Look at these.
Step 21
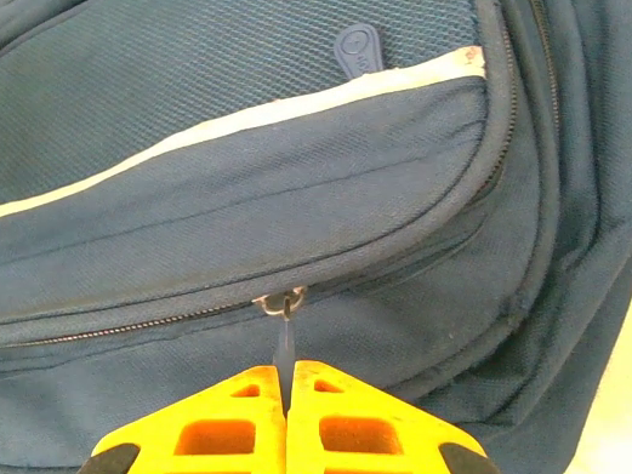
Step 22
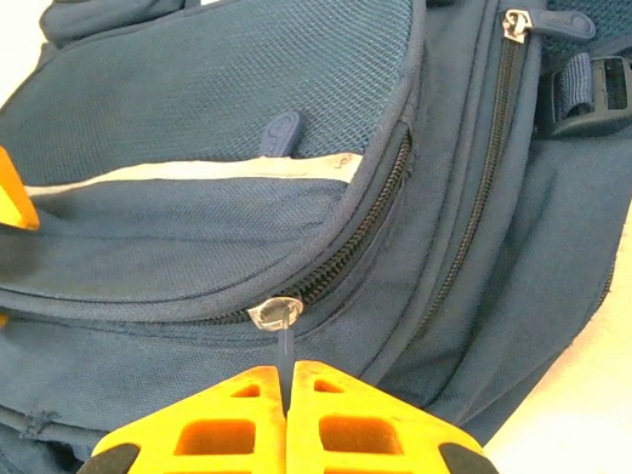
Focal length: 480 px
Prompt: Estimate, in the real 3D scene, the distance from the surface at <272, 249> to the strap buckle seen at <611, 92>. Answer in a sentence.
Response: The Euclidean distance from the surface at <272, 249> to the strap buckle seen at <611, 92> measures 15.5 cm.

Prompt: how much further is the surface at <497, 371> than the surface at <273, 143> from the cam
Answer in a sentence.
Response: From the viewpoint, the surface at <497, 371> is farther than the surface at <273, 143> by approximately 3.3 cm.

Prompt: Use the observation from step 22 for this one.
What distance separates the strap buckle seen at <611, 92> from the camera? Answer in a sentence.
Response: The estimated depth of the strap buckle seen at <611, 92> from the camera is 19.0 cm.

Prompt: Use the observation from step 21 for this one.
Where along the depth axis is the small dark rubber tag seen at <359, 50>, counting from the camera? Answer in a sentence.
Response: Measured from the camera, the small dark rubber tag seen at <359, 50> is 14.1 cm away.

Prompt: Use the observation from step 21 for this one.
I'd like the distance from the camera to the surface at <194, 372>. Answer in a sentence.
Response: The surface at <194, 372> sits 14.3 cm from the camera.

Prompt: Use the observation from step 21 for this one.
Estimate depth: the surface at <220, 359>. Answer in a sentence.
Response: By my estimate, the surface at <220, 359> is 14.1 cm from the camera.

